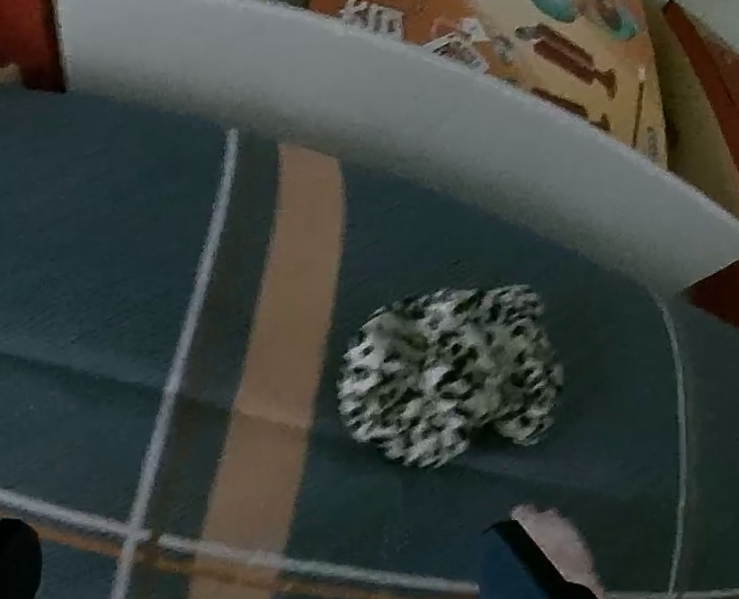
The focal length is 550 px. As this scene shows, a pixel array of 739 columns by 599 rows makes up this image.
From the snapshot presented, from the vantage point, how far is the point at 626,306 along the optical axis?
0.263 meters

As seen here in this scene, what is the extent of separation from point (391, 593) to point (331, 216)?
138 millimetres

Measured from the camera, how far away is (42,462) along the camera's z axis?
5.37 inches

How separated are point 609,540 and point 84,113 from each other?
0.278 metres

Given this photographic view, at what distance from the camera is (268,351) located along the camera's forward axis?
0.179 m

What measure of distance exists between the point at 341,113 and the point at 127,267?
0.403 feet

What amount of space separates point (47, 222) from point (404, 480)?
0.153m

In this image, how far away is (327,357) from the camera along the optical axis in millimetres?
186

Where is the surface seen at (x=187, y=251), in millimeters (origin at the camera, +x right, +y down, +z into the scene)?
(-62, -17, 183)

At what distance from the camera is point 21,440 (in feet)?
0.447

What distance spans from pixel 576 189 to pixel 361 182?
0.119 metres

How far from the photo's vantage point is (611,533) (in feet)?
0.673

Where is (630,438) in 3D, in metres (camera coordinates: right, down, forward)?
(0.122, 0.058, 0.229)

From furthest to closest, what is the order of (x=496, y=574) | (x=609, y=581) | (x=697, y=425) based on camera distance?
(x=697, y=425)
(x=609, y=581)
(x=496, y=574)

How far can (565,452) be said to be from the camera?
210mm

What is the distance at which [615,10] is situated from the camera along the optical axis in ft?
1.063

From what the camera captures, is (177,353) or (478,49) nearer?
(177,353)

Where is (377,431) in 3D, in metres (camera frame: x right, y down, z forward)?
(0.003, 0.040, 0.166)

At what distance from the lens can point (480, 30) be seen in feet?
0.922

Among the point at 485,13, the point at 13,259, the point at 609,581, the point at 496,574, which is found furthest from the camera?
the point at 485,13

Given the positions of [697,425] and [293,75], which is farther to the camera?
[697,425]

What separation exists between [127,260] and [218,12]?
0.112m

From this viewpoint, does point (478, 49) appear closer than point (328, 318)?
No
